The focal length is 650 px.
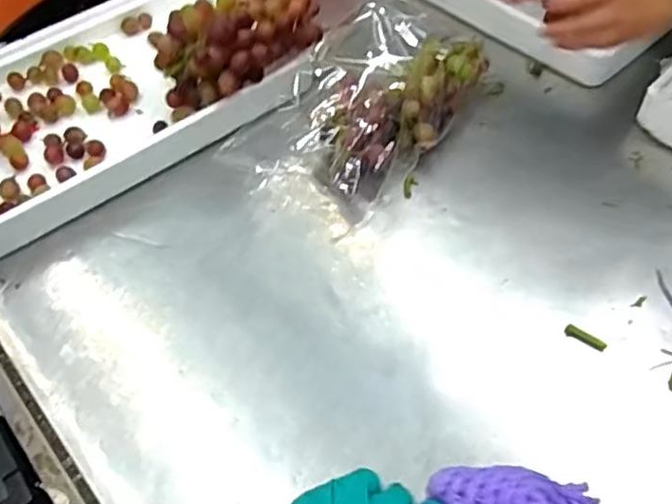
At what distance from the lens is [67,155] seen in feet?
2.644

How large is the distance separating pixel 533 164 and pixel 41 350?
0.609 m

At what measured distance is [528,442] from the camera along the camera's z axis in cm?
59.7

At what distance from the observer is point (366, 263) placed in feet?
2.368

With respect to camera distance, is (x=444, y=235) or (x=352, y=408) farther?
(x=444, y=235)

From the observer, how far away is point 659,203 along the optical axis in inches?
30.05

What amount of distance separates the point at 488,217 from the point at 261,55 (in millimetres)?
340

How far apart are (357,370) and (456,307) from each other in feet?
0.425

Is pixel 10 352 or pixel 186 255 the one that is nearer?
pixel 10 352

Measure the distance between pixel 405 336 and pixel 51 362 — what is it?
0.364 m

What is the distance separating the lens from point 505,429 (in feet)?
1.981

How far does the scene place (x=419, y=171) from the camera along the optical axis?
813mm

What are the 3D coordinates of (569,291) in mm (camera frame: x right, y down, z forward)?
(247, 42, 693)

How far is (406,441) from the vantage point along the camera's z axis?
594 mm

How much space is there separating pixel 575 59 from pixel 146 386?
729 mm

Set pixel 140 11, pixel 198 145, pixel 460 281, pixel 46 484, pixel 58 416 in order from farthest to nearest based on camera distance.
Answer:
pixel 140 11
pixel 198 145
pixel 460 281
pixel 58 416
pixel 46 484

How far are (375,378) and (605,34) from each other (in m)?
0.437

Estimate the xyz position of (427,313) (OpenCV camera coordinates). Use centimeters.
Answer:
(9.5, 6.5, 67.8)

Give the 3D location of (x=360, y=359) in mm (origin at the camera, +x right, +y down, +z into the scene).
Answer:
(24, 108, 642)

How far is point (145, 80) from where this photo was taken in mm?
934

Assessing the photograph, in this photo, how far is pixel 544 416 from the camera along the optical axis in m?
0.611

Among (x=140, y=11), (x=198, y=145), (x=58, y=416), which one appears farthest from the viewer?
(x=140, y=11)

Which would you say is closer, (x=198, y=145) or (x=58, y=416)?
(x=58, y=416)
